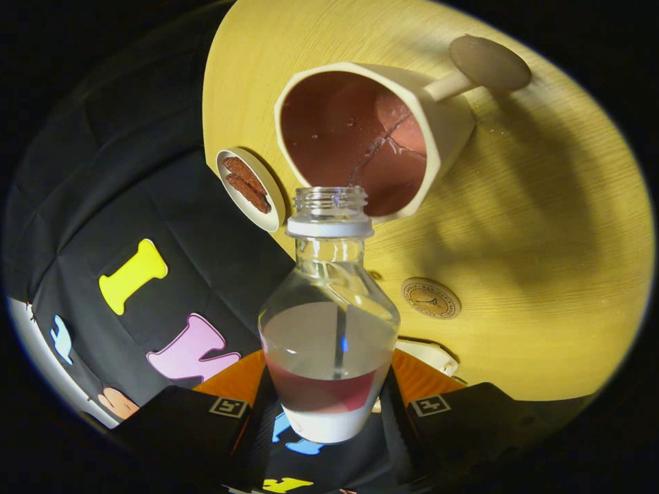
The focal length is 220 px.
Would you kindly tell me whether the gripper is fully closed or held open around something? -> Held open around a bottle
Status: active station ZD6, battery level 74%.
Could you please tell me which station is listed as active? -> The active station is ZD6.
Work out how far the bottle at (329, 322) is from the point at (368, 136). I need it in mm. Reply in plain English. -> About 144 millimeters apart.
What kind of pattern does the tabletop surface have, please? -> A wood grain pattern
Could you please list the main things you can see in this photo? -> Bottle, cream faceted container, small dish, round disc, table, letter shapes
